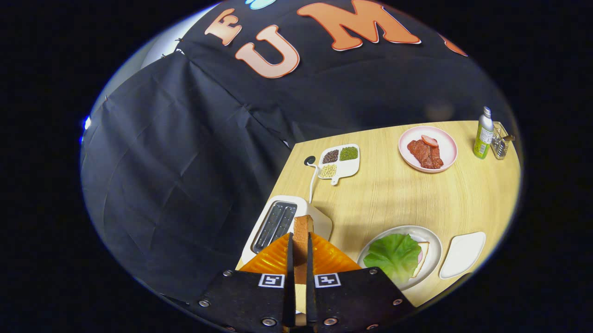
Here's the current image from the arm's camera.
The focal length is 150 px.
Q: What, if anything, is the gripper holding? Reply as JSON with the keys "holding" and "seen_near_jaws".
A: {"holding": "unclear", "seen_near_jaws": "a brown strip"}
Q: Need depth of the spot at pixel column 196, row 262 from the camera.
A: 60.5 cm
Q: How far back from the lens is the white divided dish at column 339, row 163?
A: 52.9 cm
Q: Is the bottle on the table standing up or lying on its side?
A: The bottle is standing upright.
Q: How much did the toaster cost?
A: Can't tell from the photo.
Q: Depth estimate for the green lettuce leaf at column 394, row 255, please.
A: 22.7 cm
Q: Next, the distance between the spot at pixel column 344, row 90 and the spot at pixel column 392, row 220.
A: 59.9 cm
